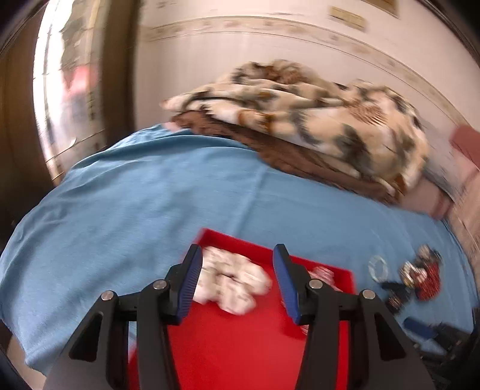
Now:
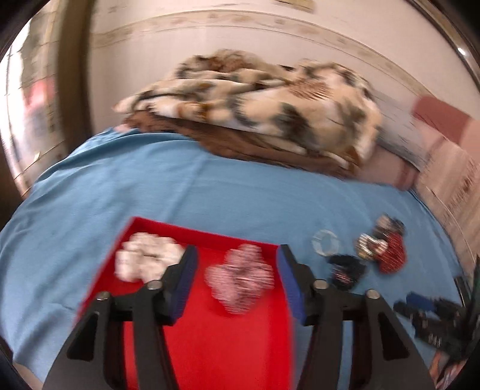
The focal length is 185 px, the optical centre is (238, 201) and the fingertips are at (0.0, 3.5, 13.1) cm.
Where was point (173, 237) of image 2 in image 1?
[246, 255]
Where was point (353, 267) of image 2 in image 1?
[399, 293]
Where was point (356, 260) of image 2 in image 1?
[402, 287]
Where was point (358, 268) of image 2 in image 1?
[403, 295]
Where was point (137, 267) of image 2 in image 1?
[214, 288]
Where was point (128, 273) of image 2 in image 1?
[206, 295]
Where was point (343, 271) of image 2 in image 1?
[394, 297]
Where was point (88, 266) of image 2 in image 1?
[140, 277]
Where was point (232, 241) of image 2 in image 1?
[307, 263]
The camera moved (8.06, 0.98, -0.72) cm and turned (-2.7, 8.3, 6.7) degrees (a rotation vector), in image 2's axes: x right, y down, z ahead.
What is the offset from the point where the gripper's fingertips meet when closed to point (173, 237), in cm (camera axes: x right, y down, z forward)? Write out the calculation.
In image 1: (246, 255)
Lens distortion: too large to triangulate
Estimated depth ≈ 26.3 cm
Right of the camera ≈ -9.8 cm
Down from the camera ≈ 5.5 cm
From the fingertips = (right, down, depth) - fingertips = (-9.8, 5.5, 26.3) - (0.0, 3.5, 13.1) = (-9.8, 2.0, 13.2) cm
Between the fingers? no
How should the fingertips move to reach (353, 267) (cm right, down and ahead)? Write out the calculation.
In image 1: (399, 293)
Lens distortion: too large to triangulate
Estimated depth ≈ 24.7 cm
Right of the camera ≈ 19.0 cm
Down from the camera ≈ 10.9 cm
From the fingertips = (right, down, depth) - fingertips = (19.0, 10.9, 24.7) - (0.0, 3.5, 13.1) = (19.0, 7.4, 11.6) cm
Between the fingers? no
